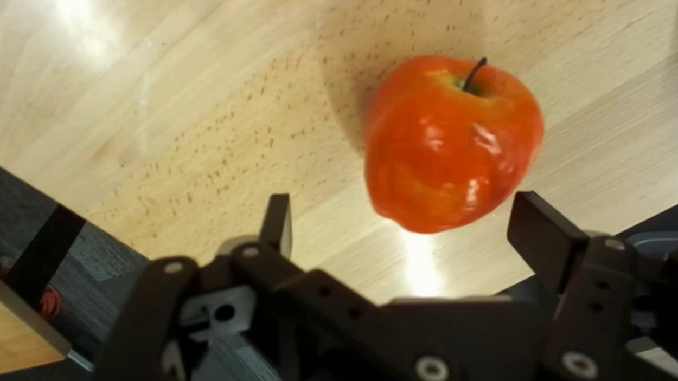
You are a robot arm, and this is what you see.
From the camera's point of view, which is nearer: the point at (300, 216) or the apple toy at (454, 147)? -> apple toy at (454, 147)
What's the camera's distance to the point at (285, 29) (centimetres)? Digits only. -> 18.9
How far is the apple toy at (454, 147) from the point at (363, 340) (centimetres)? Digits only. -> 9.3
